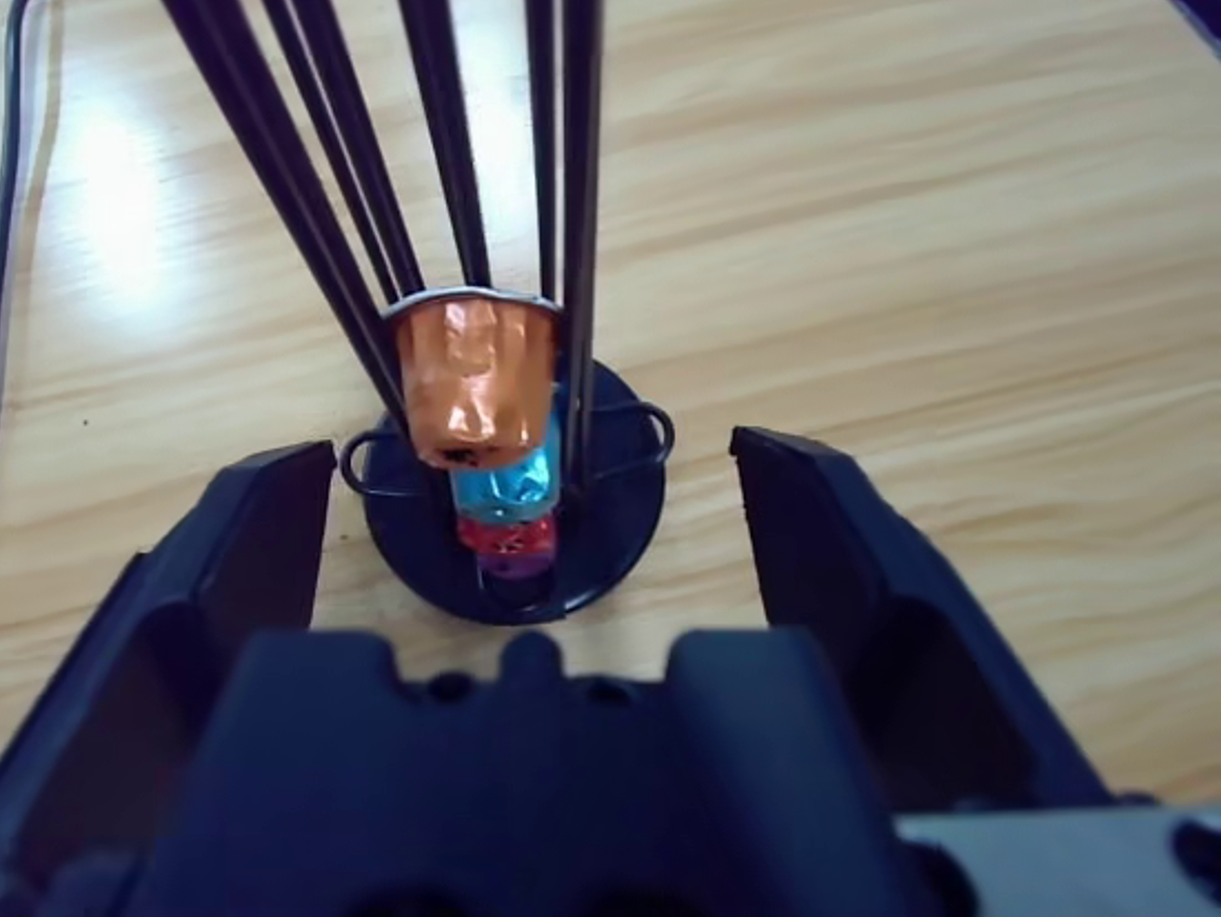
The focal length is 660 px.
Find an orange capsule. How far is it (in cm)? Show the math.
Pixel: (473, 345)
Opposite edges: (402, 377), (551, 377)
Apparent size = 551 - 402 = 149 px
Real size: about 2.5 cm
Distance from the camera = focal length * real size / apparent size = 660 * 2.5 / 149 = 11.1 cm
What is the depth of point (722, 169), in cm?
29.8
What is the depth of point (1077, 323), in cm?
26.6
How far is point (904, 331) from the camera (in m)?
0.267
